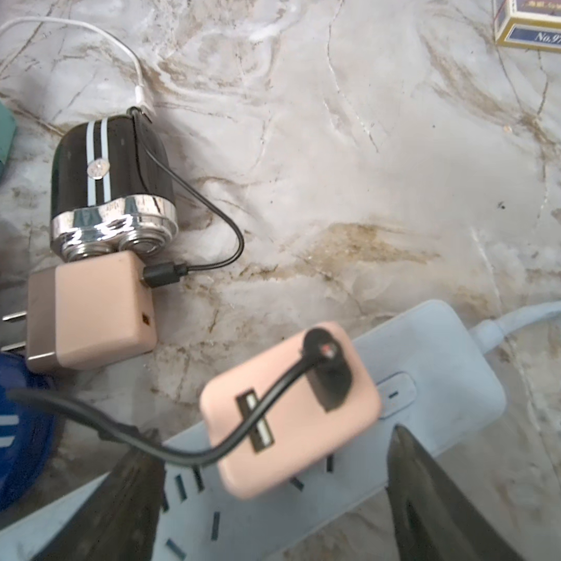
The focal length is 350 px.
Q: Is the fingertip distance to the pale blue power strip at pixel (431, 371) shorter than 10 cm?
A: yes
